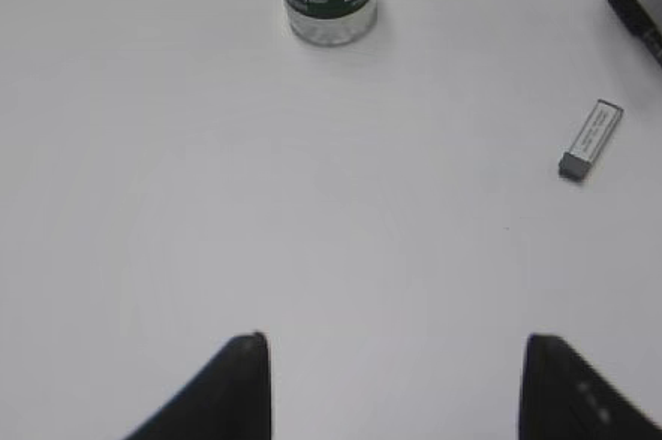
Would the hand remain short of the black pen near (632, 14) following a 0.9 m forward move along its axis? (yes/no)
Answer: No
How far should you strafe to line up with the black pen? No need to be exact.
Answer: 0.16 m right
